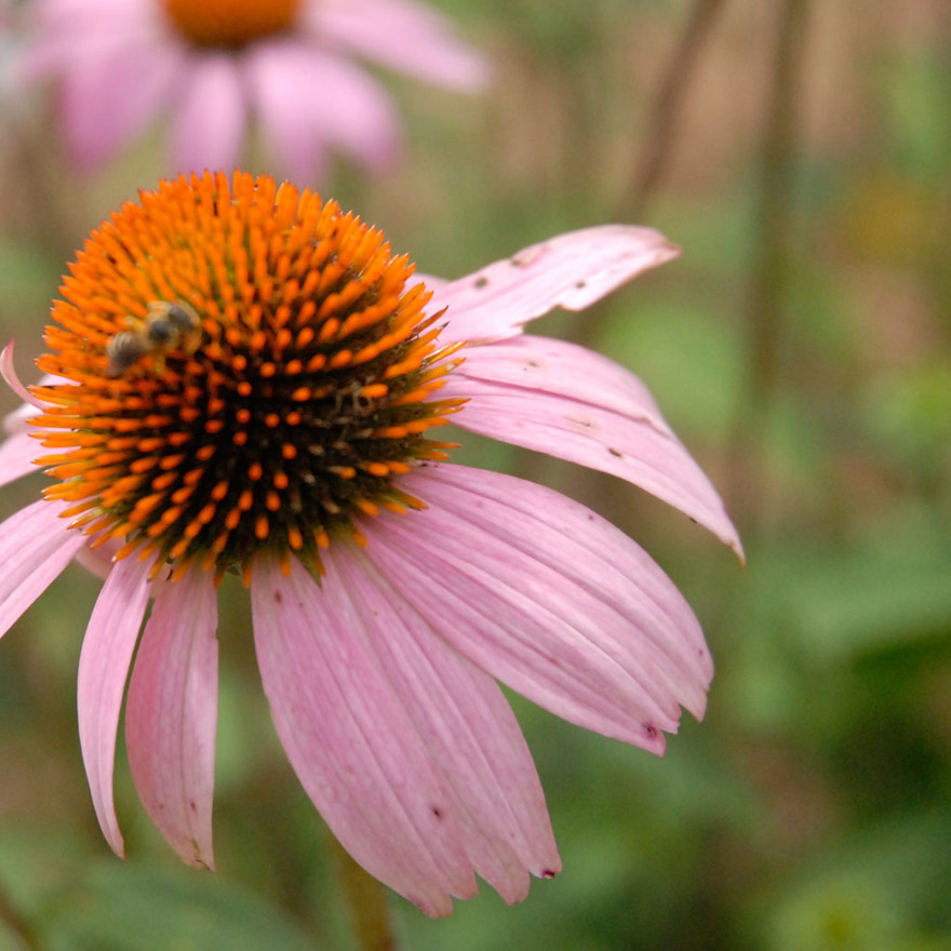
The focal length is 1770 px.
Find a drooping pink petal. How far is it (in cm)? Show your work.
Location: (356, 738)
Endpoints: (258, 557), (446, 913)
Span in the image = √((446 − 258)² + (913 − 557)²) = 403 px
Physical span ≈ 3.0 cm
Depth = focal length × physical span / span in the image = 1770 × 3.0 / 403 = 13.2 cm
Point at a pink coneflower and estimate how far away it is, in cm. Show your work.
Location: (338, 523)
Endpoints: (47, 335), (662, 737)
Span in the image = √((662 − 47)² + (737 − 335)²) = 735 px
Physical span ≈ 5.9 cm
Depth = focal length × physical span / span in the image = 1770 × 5.9 / 735 = 14.2 cm
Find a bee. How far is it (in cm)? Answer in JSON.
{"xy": [155, 337], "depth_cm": 13.9}
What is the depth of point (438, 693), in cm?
13.3
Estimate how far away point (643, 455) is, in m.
0.141
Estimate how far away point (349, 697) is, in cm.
13.4
